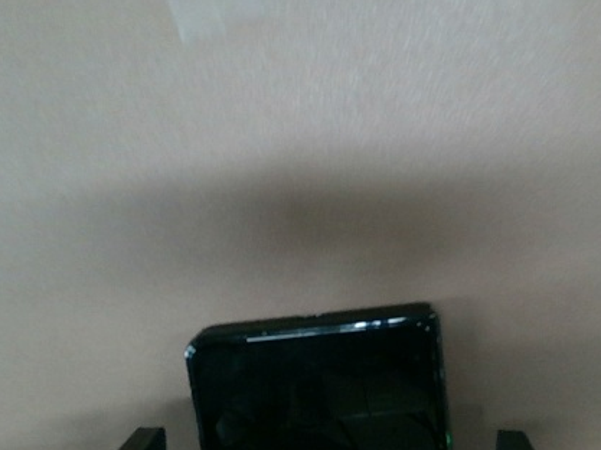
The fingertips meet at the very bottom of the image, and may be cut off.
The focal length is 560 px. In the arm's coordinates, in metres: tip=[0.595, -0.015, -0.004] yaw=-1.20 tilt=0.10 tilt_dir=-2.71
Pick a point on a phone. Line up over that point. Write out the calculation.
Phone: at (323, 420)
Going straight down, the gripper lands at: (332, 442)
Gap right in the image ≈ -0.001 m
Gap up in the image ≈ 0.013 m
Image right, in the arm's axes = (cos(yaw), sin(yaw)) = (cos(-1.20), sin(-1.20)) = (0.362, -0.932)
Image up, in the arm's axes = (-sin(yaw), cos(yaw)) = (0.932, 0.362)
Move = gap right × image right + gap up × image up = -0.001 × (0.362, -0.932) + 0.013 × (0.932, 0.362) = (0.012, 0.006) m
Target = tip + move = (0.595, -0.015) + (0.012, 0.006) = (0.607, -0.009) m
Distance to move = √(0.012² + 0.006²) = 0.013 m
Already lined up (within 0.02 m)? 0.013 < 0.02, so yes
